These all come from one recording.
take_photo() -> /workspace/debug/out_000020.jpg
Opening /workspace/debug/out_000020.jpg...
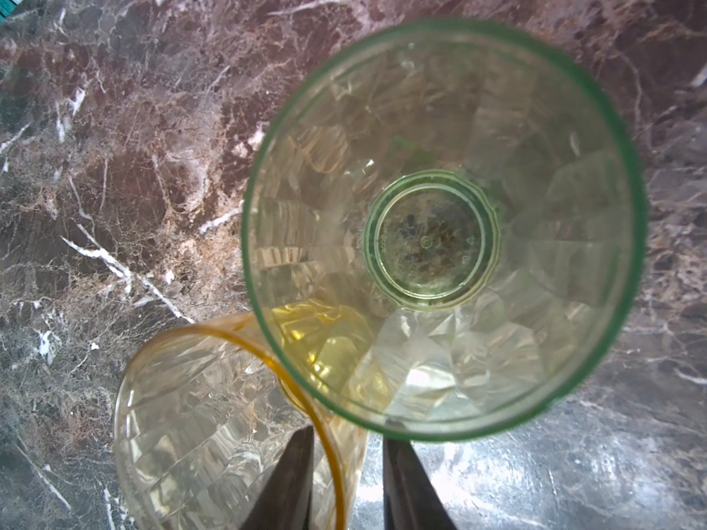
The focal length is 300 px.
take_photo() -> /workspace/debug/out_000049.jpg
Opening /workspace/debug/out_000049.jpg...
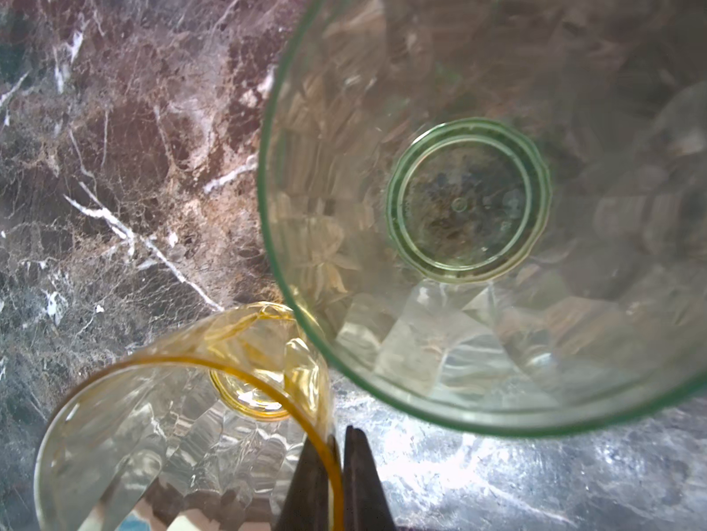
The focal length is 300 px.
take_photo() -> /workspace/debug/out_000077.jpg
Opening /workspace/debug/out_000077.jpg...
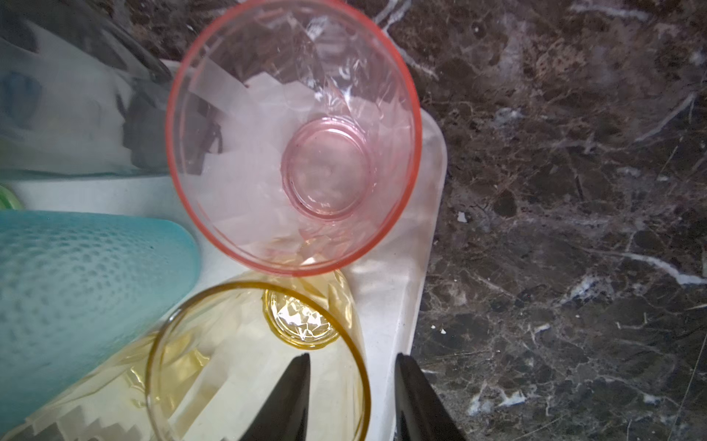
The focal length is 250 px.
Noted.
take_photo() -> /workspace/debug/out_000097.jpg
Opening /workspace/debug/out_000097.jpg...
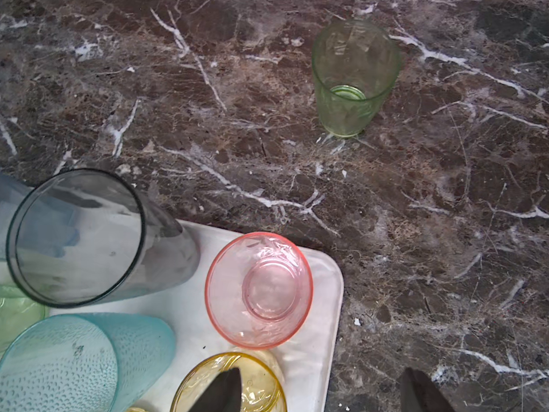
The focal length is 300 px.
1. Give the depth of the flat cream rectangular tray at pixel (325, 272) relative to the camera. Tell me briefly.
Roughly 319mm from the viewpoint.
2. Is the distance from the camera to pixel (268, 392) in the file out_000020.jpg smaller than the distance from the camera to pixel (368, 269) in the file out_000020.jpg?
Nope
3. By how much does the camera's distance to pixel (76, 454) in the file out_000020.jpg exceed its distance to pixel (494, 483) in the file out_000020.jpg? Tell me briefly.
100mm.
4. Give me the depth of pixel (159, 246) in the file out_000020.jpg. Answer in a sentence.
It's about 204mm away.
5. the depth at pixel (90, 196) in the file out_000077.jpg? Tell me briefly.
Depth: 181mm.
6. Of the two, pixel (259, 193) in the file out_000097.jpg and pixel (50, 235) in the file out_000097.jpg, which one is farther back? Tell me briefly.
pixel (259, 193) in the file out_000097.jpg
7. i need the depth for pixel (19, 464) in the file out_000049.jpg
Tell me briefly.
Roughly 298mm from the viewpoint.
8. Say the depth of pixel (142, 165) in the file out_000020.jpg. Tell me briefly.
Close to 204mm.
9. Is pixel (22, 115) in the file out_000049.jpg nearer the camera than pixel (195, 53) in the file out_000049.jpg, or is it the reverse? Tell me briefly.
Pixel (195, 53) in the file out_000049.jpg, I think.
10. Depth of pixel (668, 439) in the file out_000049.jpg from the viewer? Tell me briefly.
Roughly 124mm from the viewpoint.
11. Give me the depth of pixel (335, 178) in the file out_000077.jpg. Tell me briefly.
About 170mm from the camera.
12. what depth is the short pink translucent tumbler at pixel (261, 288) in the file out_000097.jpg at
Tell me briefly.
Estimated at 322mm.
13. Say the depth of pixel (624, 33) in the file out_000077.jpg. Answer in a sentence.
I'd say 156mm.
